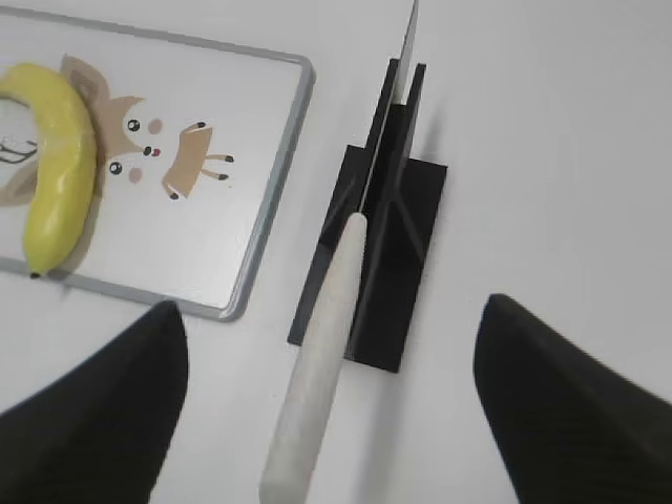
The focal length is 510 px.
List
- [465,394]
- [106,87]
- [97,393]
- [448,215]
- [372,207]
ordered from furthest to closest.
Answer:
[106,87] → [448,215] → [465,394] → [372,207] → [97,393]

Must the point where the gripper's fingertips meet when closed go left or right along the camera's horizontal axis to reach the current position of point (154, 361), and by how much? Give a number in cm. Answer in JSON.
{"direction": "left", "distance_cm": 3.4}

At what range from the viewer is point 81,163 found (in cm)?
36.7

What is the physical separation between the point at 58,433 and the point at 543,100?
400 millimetres

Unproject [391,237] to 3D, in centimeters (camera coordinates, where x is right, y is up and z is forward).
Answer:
(3.3, -0.3, 32.3)

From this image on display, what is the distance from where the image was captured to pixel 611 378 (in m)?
0.084

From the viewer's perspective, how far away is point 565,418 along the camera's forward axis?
8.1cm

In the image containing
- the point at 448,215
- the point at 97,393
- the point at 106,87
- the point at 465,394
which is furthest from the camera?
the point at 106,87

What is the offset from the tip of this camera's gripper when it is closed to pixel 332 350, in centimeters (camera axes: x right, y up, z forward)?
(-0.1, -2.3, 9.0)

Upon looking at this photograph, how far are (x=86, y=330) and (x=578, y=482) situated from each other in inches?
14.02

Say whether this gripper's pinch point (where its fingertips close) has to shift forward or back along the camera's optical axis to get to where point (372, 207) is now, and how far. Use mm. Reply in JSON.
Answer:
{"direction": "forward", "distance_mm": 127}

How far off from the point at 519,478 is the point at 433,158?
30.7cm

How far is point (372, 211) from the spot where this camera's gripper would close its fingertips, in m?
0.133

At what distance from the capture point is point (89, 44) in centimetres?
42.7

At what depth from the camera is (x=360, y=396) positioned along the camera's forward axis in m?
0.340

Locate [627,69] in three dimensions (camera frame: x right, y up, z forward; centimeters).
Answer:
(22.2, 12.5, 39.9)

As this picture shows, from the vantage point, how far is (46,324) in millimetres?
365

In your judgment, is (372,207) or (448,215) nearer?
(372,207)

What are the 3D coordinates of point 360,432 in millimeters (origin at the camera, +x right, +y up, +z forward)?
(15, -129, 334)

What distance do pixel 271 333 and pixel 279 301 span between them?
0.022 m

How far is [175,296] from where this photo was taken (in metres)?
0.361

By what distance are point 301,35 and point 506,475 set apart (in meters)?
0.355

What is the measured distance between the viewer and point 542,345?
93mm

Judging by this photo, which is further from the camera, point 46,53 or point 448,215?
point 46,53

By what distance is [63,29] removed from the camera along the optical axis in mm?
433
